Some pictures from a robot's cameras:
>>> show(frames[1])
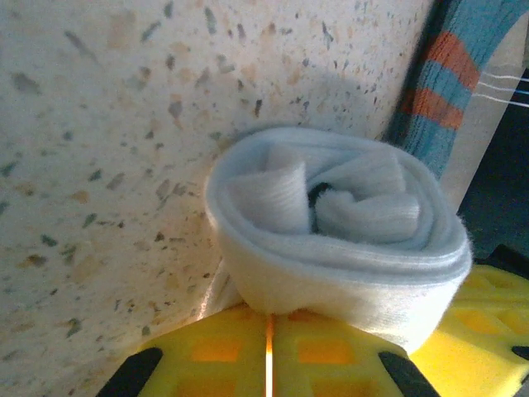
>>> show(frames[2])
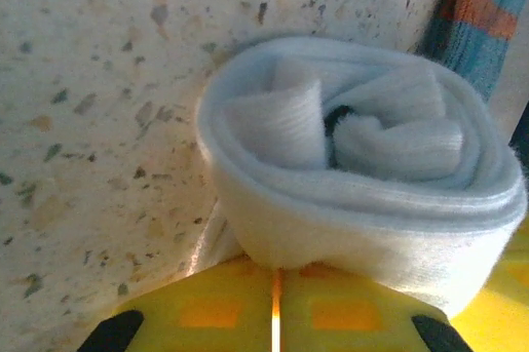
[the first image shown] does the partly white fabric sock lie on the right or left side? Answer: right
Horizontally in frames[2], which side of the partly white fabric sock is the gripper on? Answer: left
